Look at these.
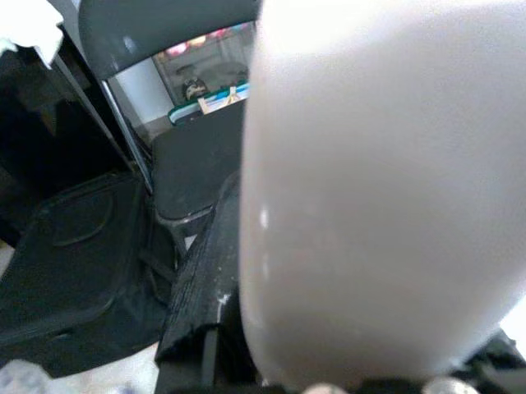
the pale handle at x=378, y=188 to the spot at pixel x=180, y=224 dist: 0.535m
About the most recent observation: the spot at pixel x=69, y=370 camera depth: 0.856m
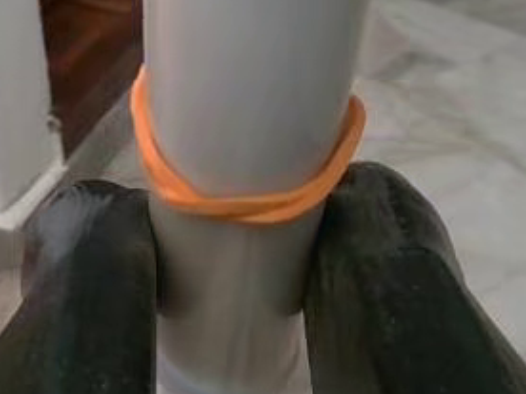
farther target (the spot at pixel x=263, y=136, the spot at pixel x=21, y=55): the spot at pixel x=21, y=55
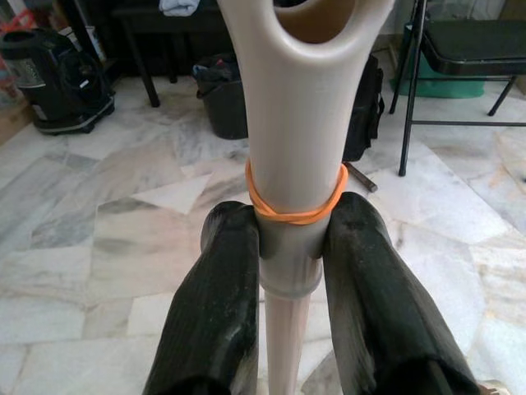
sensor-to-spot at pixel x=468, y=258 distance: 0.923m
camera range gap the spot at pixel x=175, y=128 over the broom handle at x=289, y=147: 1.439m
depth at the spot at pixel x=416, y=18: 1.075m
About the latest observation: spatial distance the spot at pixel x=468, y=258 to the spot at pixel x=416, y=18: 0.760m
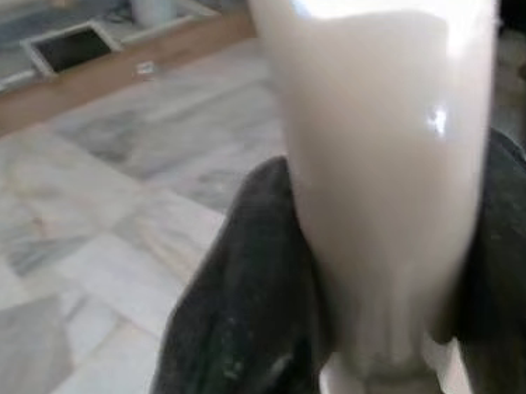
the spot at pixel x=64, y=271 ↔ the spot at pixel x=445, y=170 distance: 1.189m
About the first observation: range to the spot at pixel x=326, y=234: 0.061m
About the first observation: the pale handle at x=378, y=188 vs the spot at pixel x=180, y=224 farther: the spot at pixel x=180, y=224
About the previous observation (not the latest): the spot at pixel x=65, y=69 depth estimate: 1.375m
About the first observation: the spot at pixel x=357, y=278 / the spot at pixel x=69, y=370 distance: 1.049m
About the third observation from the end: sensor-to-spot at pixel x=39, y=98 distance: 1.034m
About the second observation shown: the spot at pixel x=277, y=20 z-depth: 0.065m
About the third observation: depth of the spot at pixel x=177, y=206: 1.157m
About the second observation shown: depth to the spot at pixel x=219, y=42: 0.066m
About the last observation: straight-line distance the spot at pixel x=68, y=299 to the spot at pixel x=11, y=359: 0.139m
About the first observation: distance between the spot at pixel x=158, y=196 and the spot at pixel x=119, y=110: 0.241m
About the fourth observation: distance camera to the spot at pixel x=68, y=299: 1.107m
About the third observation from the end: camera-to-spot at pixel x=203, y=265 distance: 0.086m
